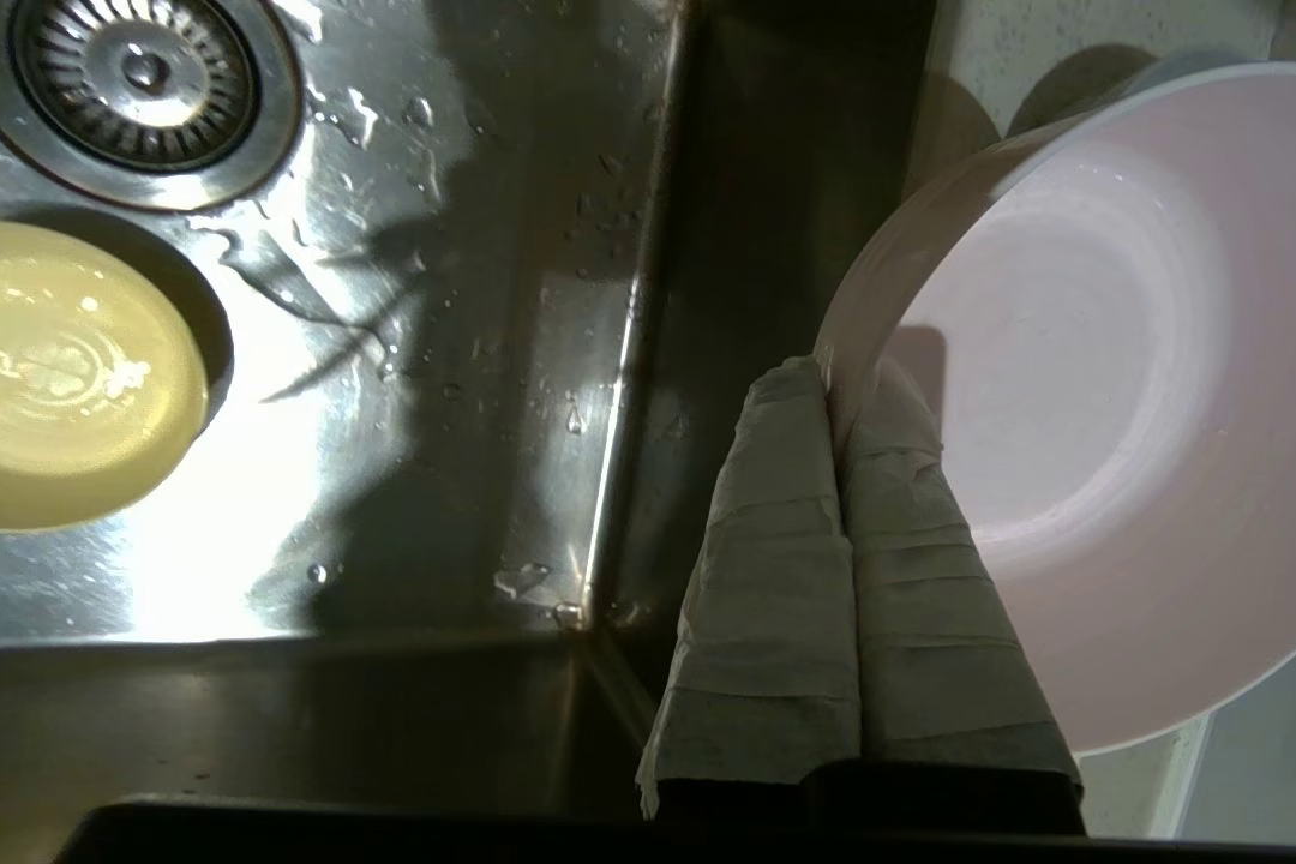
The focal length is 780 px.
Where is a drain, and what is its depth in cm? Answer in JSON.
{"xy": [137, 89], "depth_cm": 33.6}
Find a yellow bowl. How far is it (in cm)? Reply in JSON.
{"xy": [63, 379], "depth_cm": 34.3}
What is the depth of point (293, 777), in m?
0.364
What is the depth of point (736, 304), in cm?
36.6
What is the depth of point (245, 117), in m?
0.355
